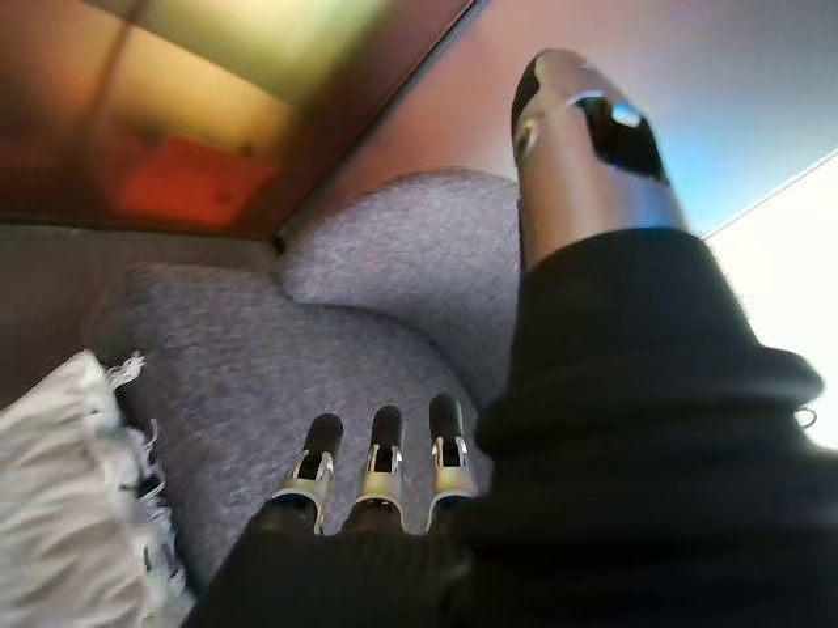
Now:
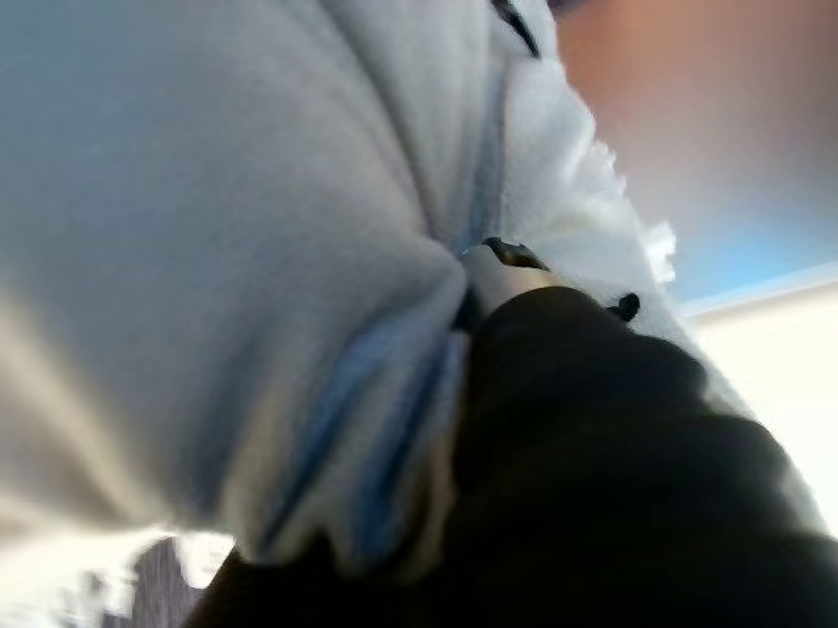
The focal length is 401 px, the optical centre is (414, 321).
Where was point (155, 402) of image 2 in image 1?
out of view
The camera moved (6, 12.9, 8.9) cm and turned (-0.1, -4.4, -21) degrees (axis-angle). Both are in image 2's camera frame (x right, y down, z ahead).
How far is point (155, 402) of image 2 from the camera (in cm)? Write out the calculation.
Same point in image 1: out of view, so can't triangulate
Depth by eye: about 6.7 cm
